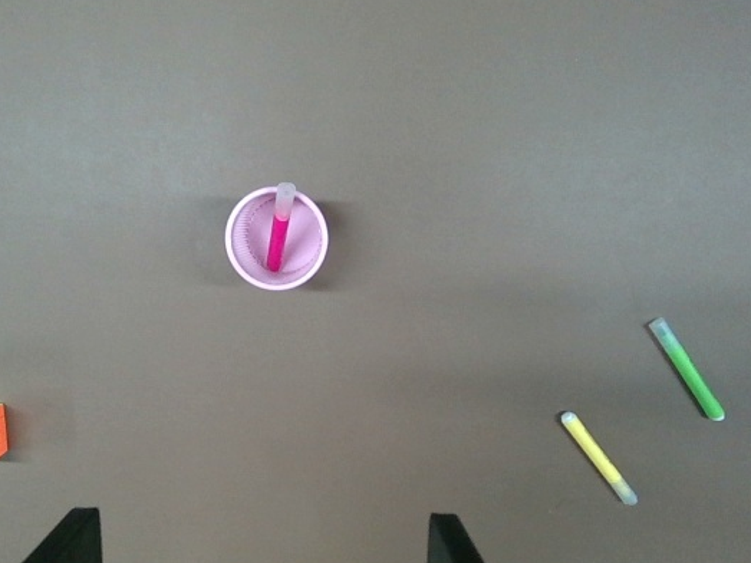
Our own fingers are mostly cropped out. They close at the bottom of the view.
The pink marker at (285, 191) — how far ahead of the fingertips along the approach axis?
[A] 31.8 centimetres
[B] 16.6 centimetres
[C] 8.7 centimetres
A
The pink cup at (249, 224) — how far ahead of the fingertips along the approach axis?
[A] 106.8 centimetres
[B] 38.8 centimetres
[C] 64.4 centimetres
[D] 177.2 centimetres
B
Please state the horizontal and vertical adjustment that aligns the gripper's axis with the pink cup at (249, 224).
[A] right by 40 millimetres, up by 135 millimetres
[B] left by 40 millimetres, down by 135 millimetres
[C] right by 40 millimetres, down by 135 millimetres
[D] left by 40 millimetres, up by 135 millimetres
D
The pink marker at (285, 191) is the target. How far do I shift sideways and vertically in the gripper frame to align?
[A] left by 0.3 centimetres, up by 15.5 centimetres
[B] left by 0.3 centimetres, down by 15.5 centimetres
A
